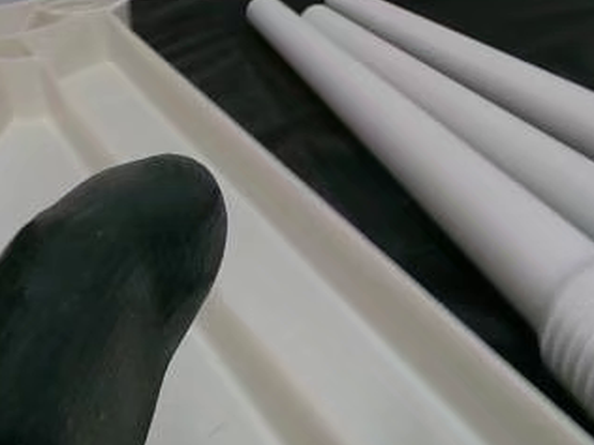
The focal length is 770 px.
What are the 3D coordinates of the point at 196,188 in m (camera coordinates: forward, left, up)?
(0.095, 0.012, 0.004)

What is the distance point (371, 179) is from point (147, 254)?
0.942 ft

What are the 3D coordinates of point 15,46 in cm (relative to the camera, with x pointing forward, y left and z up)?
(42.8, 15.2, 9.7)

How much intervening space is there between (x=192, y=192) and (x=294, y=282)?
0.176m

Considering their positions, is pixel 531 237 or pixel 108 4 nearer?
pixel 531 237

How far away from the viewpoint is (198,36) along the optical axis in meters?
0.514

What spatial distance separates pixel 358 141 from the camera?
15.49 inches

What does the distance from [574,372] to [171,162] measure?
0.176 m

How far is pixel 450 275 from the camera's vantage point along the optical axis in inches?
11.98

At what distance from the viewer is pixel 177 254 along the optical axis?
0.088m

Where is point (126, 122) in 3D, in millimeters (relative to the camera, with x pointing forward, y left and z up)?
(379, 82, 49)

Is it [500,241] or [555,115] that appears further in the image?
[555,115]

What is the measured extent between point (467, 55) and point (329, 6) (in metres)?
0.151

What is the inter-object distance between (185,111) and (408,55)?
182 mm

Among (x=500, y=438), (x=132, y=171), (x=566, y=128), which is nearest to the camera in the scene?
(x=132, y=171)

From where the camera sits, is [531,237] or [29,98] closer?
[531,237]

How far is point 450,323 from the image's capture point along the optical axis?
22.7cm

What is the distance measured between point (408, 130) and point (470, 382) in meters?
0.165

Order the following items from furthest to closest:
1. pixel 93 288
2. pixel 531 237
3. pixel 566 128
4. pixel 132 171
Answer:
pixel 566 128 → pixel 531 237 → pixel 132 171 → pixel 93 288

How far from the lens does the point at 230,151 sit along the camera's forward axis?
13.33 inches

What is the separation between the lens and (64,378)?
0.210 feet

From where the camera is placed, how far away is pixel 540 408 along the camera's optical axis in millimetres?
198

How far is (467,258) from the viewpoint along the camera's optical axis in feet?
1.033
